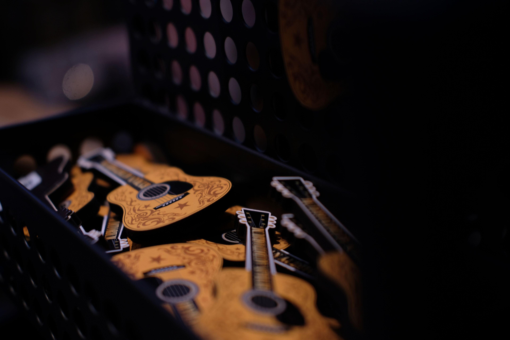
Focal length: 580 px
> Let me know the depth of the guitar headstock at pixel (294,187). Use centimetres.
18.0 centimetres, roughly.
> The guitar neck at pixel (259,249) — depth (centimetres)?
The depth is 17.4 centimetres.
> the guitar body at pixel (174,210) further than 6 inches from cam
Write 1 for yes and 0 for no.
1
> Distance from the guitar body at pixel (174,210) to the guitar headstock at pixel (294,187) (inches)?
Around 1.7 inches.
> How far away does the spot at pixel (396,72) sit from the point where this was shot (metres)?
The depth is 0.117 metres.
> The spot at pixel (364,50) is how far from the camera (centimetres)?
11.8 centimetres.
